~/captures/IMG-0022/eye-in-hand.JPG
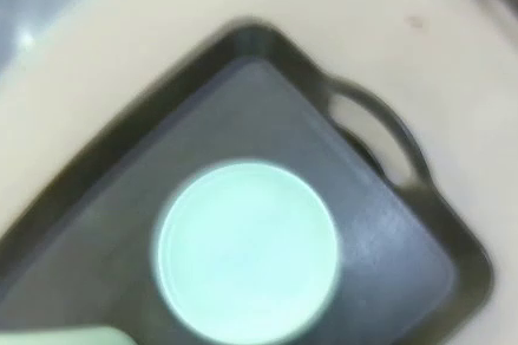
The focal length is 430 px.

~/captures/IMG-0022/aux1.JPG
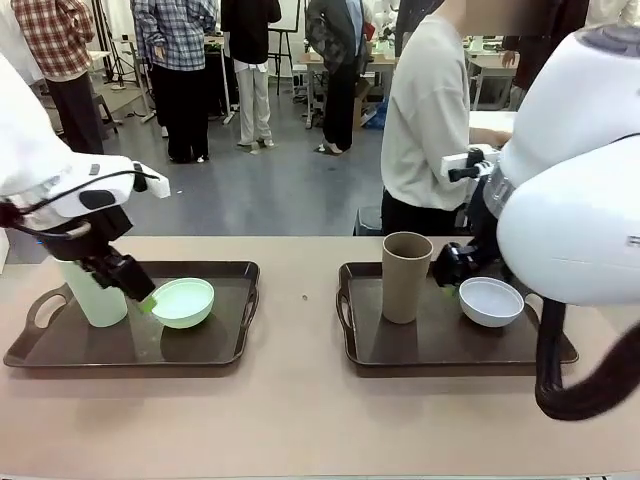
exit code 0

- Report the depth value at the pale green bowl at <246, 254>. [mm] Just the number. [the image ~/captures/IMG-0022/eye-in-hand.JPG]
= 276
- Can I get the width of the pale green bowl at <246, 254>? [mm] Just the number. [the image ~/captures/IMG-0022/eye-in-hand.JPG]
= 114
